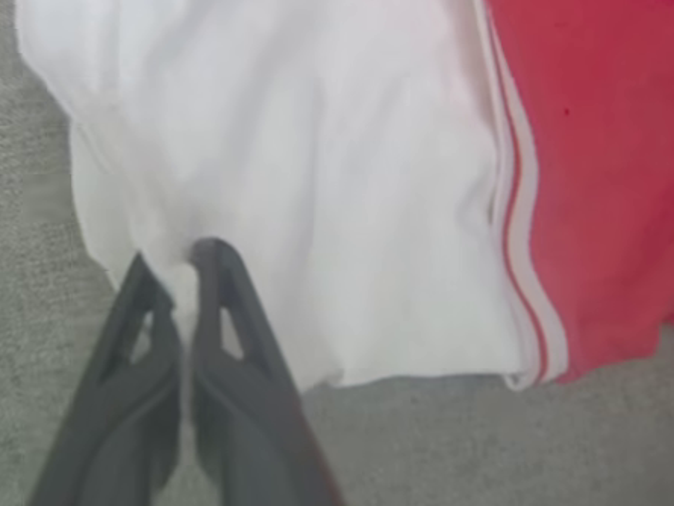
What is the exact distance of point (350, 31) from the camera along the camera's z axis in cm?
15.6

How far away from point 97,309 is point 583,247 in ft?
0.363

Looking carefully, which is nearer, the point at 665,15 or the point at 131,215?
the point at 131,215

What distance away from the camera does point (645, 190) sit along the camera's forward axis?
0.620 ft

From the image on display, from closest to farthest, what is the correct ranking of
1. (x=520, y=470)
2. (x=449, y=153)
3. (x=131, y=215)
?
(x=131, y=215) → (x=449, y=153) → (x=520, y=470)

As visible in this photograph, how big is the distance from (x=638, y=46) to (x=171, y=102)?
0.125 m

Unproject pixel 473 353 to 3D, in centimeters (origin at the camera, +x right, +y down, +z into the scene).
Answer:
(2.7, 2.0, 15.7)

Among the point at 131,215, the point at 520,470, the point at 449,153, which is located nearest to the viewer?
the point at 131,215

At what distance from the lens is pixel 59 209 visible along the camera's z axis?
14.5 cm

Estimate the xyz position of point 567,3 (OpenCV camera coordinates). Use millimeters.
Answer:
(56, -62, 191)

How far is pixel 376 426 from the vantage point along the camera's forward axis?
16.6 cm

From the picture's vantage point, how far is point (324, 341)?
0.145 metres

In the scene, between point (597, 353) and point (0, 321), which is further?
point (597, 353)

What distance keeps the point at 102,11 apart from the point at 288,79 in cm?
3.9

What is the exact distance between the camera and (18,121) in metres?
0.143

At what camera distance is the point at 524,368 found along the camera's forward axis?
0.527ft

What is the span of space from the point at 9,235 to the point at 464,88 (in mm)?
100

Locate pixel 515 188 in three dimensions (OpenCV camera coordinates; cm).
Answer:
(3.7, -1.4, 16.4)

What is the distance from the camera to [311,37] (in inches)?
5.93

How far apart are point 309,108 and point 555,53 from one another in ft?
0.238

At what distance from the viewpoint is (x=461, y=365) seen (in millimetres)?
157

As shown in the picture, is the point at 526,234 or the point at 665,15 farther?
the point at 665,15

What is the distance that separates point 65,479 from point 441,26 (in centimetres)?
12.9
